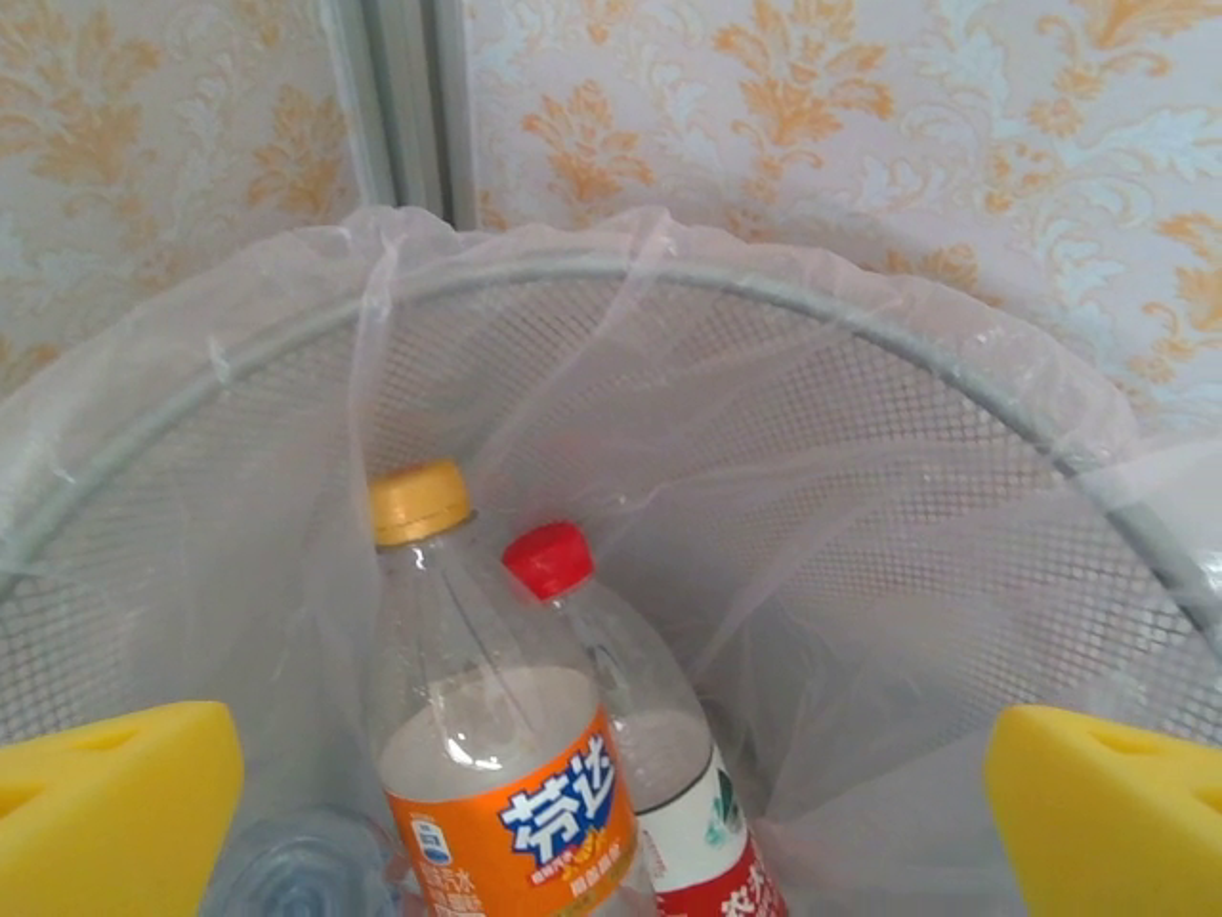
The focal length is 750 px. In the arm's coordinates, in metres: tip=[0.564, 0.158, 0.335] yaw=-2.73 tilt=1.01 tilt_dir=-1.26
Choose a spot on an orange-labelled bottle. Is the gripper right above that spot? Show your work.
Orange-labelled bottle: pixel (506, 812)
Where the gripper would land: (547, 834)
Offset right in the picture ≈ -0.012 m
Offset up in the picture ≈ 0.005 m
Picture right, in the arm's axes = (cos(yaw), sin(yaw)) = (cos(-2.73), sin(-2.73)) = (-0.916, -0.400)
Picture up, in the arm's axes = (-sin(yaw), cos(yaw)) = (0.400, -0.916)
Move = offset right × picture right + offset up × picture up = -0.012 × (-0.916, -0.400) + 0.005 × (0.400, -0.916) = (0.013, 0.000) m
New position = tip + move = (0.564, 0.158) + (0.013, 0.000) = (0.577, 0.158) m
Length of the move = √(0.013² + 0.000²) = 0.013 m
Lined up (within 0.02 m)? 0.013 < 0.02, so yes
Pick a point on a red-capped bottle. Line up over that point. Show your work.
Red-capped bottle: pixel (640, 755)
Where the gripper would land: (547, 834)
Offset right in the picture ≈ 0.037 m
Offset up in the picture ≈ 0.032 m
Picture right, in the arm's axes = (cos(yaw), sin(yaw)) = (cos(-2.73), sin(-2.73)) = (-0.916, -0.400)
Picture up, in the arm's axes = (-sin(yaw), cos(yaw)) = (0.400, -0.916)
Move = offset right × picture right + offset up × picture up = 0.037 × (-0.916, -0.400) + 0.032 × (0.400, -0.916) = (-0.021, -0.044) m
New position = tip + move = (0.564, 0.158) + (-0.021, -0.044) = (0.543, 0.114) m
Length of the move = √((-0.021)² + (-0.044)²) = 0.049 m
Lined up to begin with (within 0.02 m)? 0.049 ≥ 0.02, so no
